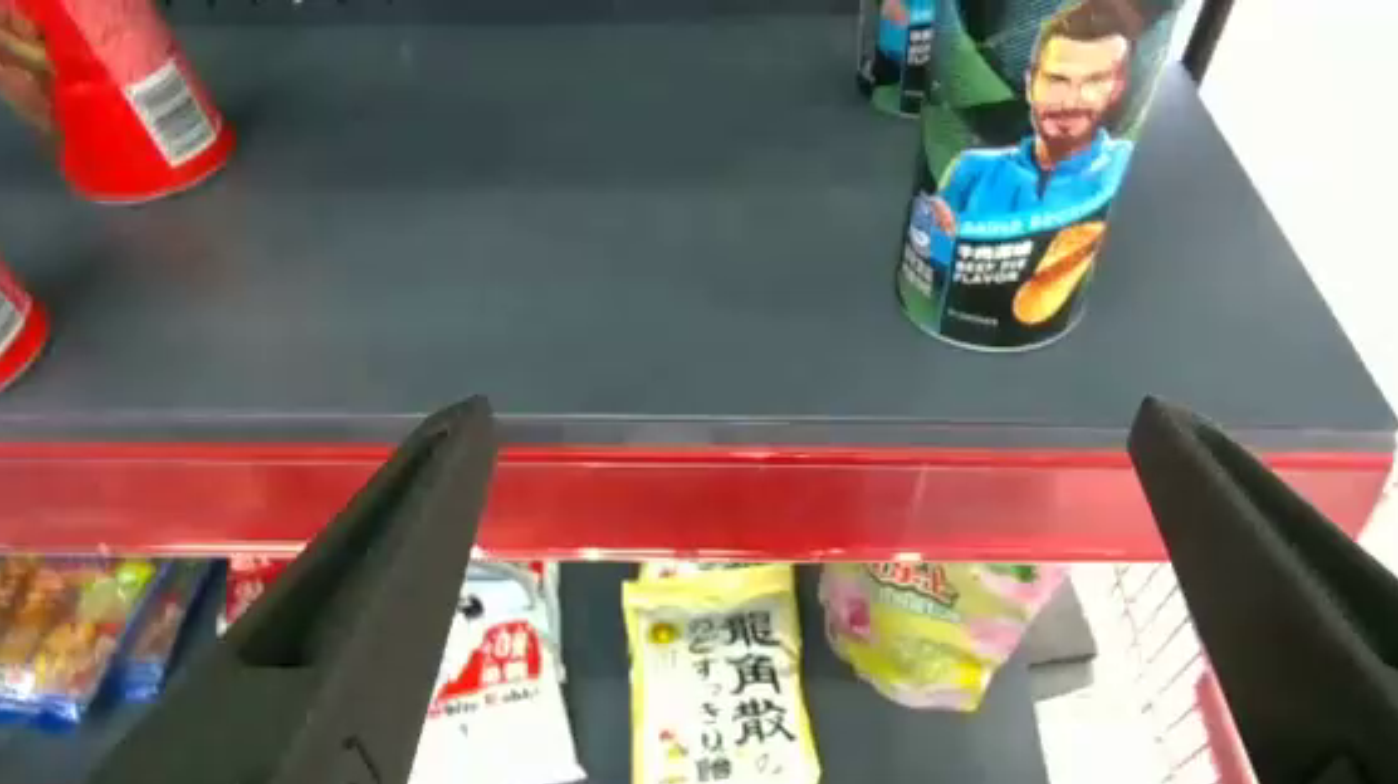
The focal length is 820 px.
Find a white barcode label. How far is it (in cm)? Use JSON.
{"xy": [177, 121], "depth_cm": 33.2}
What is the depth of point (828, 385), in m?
0.282
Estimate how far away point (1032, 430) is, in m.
0.271
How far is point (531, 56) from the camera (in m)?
0.419
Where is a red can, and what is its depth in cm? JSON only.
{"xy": [81, 61], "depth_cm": 30.0}
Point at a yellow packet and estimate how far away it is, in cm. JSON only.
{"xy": [725, 750], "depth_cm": 58.9}
